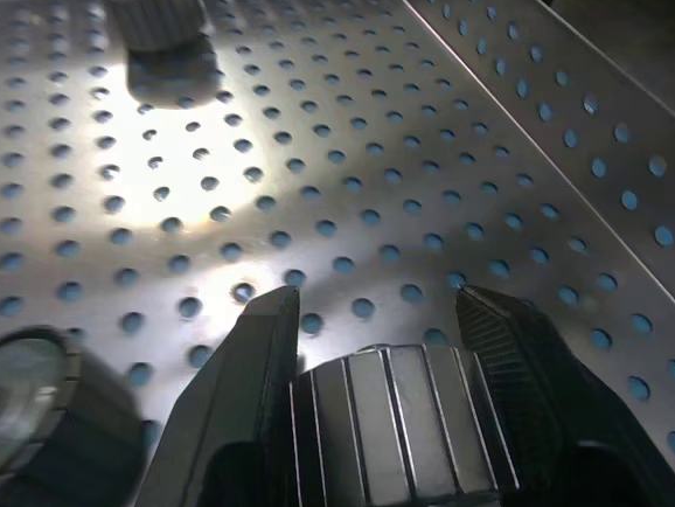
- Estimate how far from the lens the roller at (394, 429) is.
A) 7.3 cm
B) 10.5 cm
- A
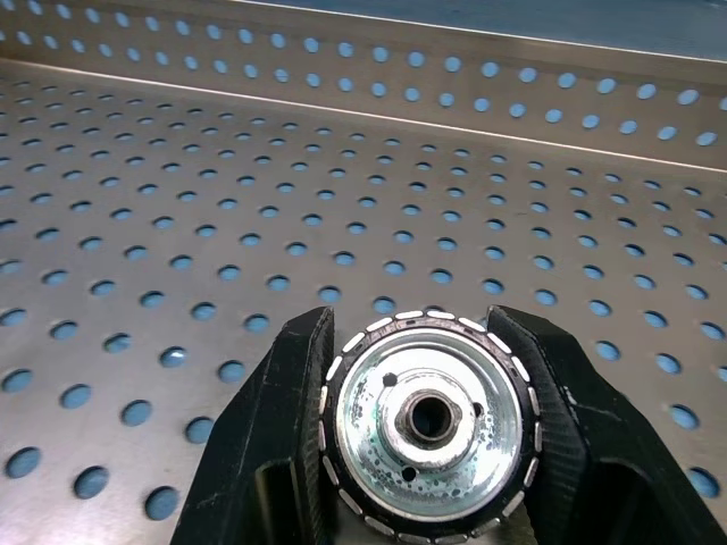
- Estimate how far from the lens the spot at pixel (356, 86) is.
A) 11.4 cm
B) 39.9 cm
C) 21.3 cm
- C
